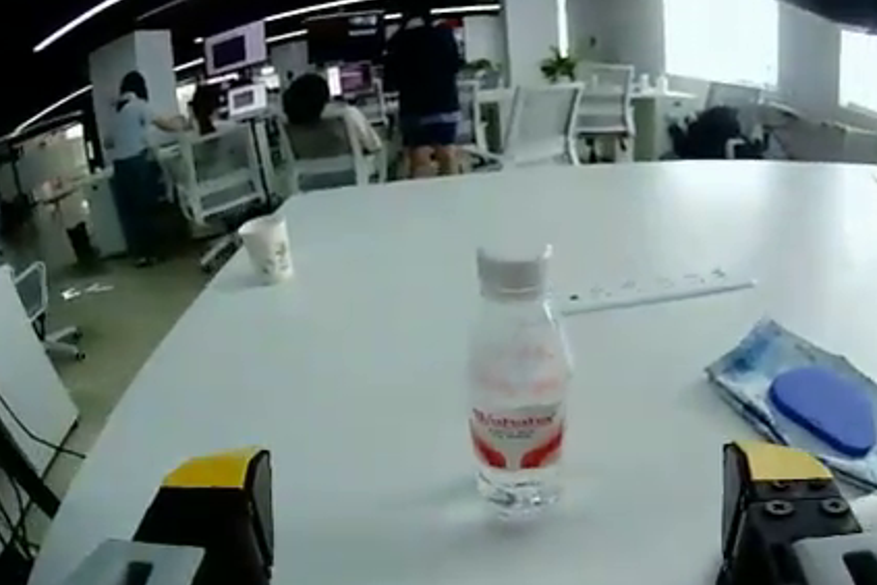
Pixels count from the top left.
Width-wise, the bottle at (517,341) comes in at 4.5 centimeters.
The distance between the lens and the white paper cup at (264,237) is 53.6 centimeters.
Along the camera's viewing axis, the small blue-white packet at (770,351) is 33.4 centimeters out.
